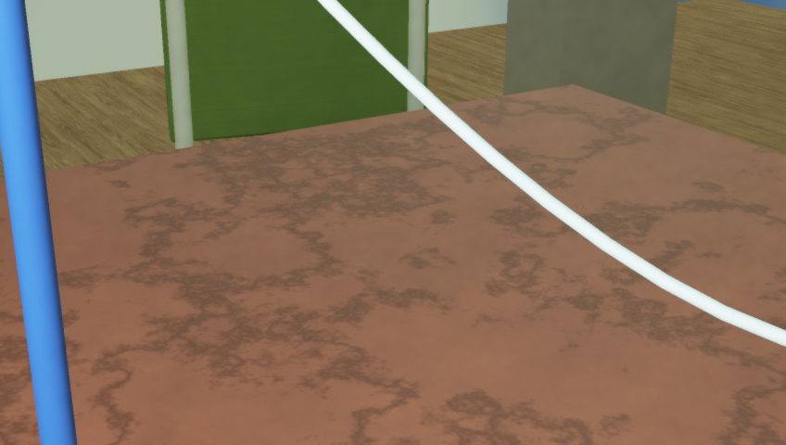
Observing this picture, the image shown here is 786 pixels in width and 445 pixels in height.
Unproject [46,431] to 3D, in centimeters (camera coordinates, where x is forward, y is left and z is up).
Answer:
(38.0, 12.2, -7.4)

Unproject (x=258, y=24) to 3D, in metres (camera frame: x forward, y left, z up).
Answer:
(1.650, 0.206, 0.303)

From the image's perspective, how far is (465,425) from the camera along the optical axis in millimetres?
551

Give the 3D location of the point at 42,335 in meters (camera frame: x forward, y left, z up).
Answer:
(0.366, 0.119, -0.038)

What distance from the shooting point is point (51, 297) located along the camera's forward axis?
1.192 feet

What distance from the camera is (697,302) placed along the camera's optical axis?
0.839ft

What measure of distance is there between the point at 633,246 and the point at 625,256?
1.716ft

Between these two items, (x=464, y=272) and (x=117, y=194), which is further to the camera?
(x=117, y=194)

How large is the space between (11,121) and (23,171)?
1.6 cm

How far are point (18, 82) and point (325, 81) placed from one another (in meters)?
1.39

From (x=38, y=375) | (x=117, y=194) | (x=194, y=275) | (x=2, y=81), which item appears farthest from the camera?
(x=117, y=194)

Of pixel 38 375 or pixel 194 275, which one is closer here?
pixel 38 375

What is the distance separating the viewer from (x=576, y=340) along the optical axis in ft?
2.09

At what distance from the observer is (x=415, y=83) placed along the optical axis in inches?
10.71

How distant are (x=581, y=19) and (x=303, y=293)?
1464mm

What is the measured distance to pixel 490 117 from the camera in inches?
42.19

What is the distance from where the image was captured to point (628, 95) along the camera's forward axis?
2.16 meters

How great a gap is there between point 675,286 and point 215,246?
543 mm

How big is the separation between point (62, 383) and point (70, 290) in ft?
1.09

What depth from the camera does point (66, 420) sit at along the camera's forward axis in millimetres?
381

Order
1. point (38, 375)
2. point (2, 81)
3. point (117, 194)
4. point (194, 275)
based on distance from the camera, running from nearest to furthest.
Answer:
point (2, 81)
point (38, 375)
point (194, 275)
point (117, 194)

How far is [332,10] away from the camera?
0.28 m
